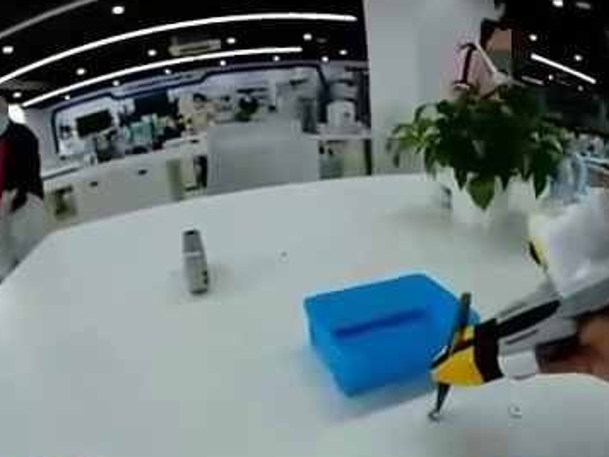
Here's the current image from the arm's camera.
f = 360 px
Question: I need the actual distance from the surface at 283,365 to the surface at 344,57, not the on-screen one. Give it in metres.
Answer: 5.751 metres

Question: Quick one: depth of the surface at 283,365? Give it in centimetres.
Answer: 37.6 centimetres

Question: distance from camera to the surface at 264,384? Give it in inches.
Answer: 13.7 inches

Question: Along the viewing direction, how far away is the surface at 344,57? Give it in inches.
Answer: 208.5 inches

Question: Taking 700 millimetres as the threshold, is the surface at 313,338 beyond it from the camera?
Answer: nope

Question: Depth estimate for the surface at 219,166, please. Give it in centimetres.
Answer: 170.6 centimetres

